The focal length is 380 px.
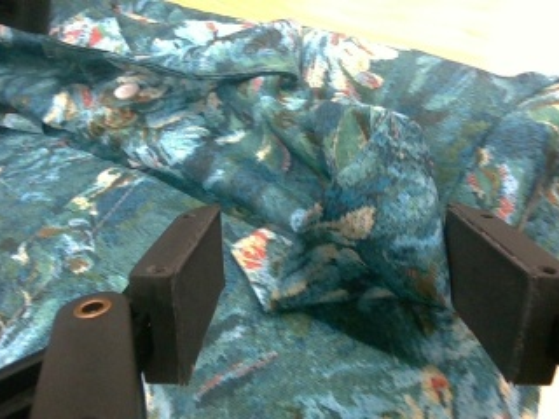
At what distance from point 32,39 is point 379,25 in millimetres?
213

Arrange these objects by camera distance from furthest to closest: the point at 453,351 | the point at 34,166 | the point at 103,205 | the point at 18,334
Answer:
1. the point at 34,166
2. the point at 103,205
3. the point at 18,334
4. the point at 453,351

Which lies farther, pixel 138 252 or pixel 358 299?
pixel 138 252

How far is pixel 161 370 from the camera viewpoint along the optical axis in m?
0.073

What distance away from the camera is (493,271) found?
7.4 cm

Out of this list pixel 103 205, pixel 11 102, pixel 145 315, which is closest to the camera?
pixel 145 315

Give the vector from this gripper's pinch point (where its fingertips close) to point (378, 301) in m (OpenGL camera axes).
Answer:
(0.019, -0.025, -0.016)

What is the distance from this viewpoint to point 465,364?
0.112 meters

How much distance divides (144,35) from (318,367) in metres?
0.220

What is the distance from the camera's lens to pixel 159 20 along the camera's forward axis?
0.241 meters

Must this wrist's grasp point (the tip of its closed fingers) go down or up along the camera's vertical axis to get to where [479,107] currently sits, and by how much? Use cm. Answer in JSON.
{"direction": "up", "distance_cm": 5.0}

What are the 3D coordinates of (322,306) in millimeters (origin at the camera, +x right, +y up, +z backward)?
(15, -34, -131)

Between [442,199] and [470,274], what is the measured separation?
0.061 metres

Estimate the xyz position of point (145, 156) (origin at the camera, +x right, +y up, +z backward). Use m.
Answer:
(-0.063, 0.025, -0.184)

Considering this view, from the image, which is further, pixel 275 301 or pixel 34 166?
pixel 34 166

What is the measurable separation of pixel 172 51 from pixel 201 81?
0.038 meters

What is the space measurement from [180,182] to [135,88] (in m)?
0.082

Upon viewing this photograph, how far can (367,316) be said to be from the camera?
126 mm

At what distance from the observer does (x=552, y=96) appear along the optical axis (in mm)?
143

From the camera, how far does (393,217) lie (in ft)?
0.367

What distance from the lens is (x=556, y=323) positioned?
0.064 m

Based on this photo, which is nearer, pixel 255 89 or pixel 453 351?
pixel 453 351

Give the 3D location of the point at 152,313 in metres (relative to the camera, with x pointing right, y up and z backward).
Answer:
(-0.023, -0.019, -0.070)

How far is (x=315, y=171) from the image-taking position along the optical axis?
16.2 centimetres

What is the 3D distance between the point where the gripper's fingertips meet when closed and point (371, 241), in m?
0.014

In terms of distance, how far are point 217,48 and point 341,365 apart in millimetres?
189

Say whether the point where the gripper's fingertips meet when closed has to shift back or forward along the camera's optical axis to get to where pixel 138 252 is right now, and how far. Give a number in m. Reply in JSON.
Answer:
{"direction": "forward", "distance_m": 0.041}
